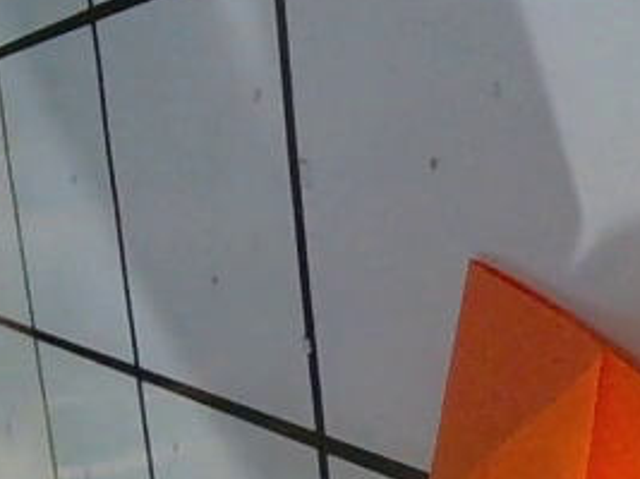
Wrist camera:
<question>Pixel (x=73, y=408) is further than pixel (x=480, y=235) by how much in cm?</question>
<answer>19.5 centimeters farther.</answer>
<question>Pixel (x=614, y=295) or pixel (x=480, y=173): which one is nearer the camera?</question>
<answer>It's pixel (x=614, y=295).</answer>
<question>How far off is pixel (x=231, y=331) from whoever took this picture in cm?</question>
<answer>Close to 22.7 centimeters.</answer>
<question>which is deeper pixel (x=387, y=286) or pixel (x=49, y=444)</question>
<answer>I'd go with pixel (x=49, y=444).</answer>
<question>How far is pixel (x=231, y=331) located from pixel (x=614, y=295) in cm?</question>
<answer>Estimated: 12.0 centimeters.</answer>
